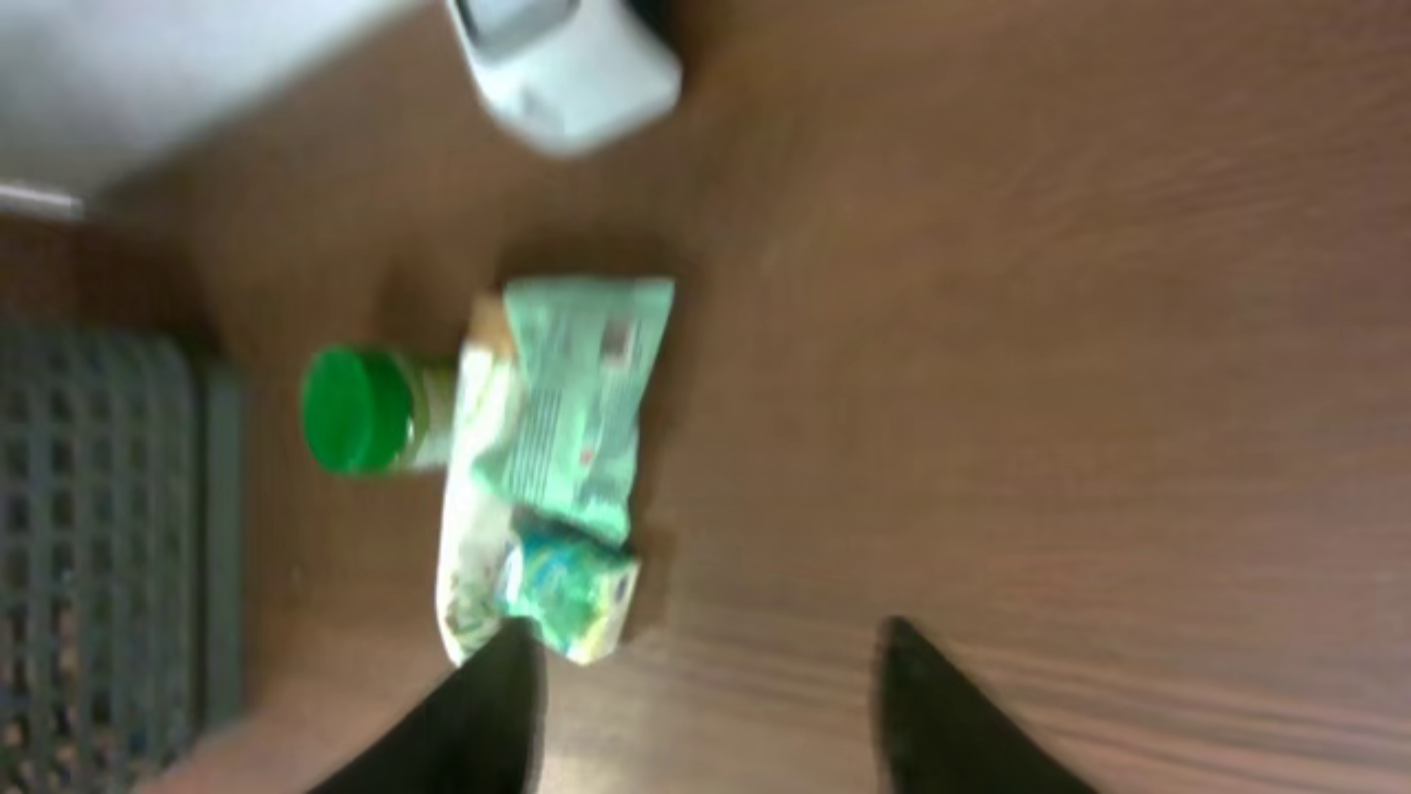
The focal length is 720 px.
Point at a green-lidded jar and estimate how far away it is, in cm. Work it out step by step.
Pixel: (380, 398)
Endpoints: (379, 349), (379, 473)
Apparent span = 473 - 349 = 124 px
Real span: about 6.4 cm
Depth = focal length * real span / apparent span = 720 * 6.4 / 124 = 37.2 cm
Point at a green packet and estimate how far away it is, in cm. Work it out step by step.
Pixel: (585, 320)
Endpoints: (547, 513), (591, 279)
Apparent span = sqrt((591 - 547)^2 + (513 - 279)^2) = 238 px
Real span: about 11.5 cm
Depth = focal length * real span / apparent span = 720 * 11.5 / 238 = 34.8 cm
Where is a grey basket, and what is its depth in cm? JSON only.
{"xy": [120, 596], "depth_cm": 51.9}
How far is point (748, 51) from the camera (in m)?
0.332
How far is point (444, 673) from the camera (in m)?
0.451
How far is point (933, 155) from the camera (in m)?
0.285
